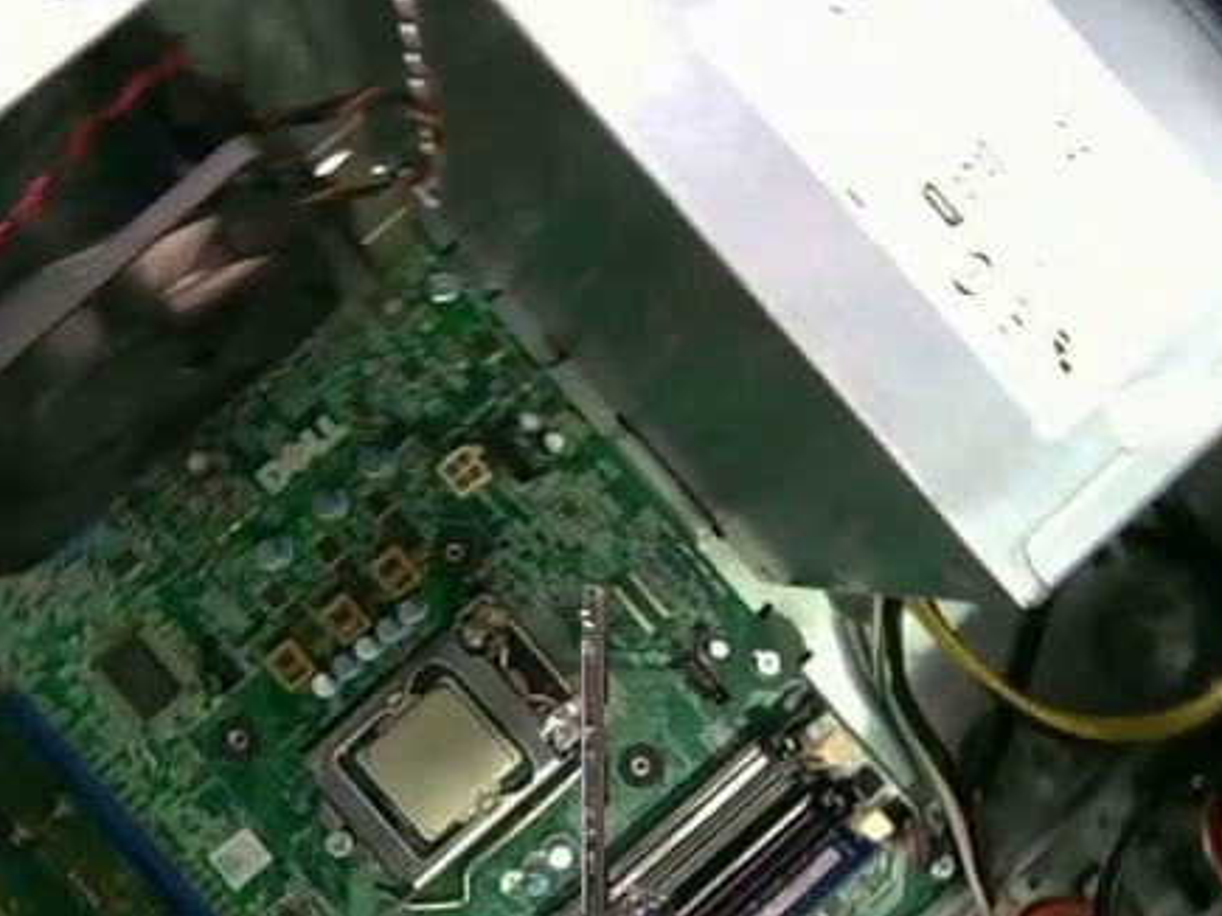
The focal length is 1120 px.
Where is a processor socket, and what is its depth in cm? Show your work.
Position in the image: (445, 751)
Opposite edges: (358, 834), (545, 664)
Apparent size = √((545 - 358)² + (834 - 664)²) = 253 px
Real size ≈ 6.5 cm
Distance from the camera = focal length × real size / apparent size = 1120 × 6.5 / 253 = 28.8 cm
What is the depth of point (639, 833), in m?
0.294
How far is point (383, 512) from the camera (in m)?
0.295
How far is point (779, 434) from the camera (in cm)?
19.5
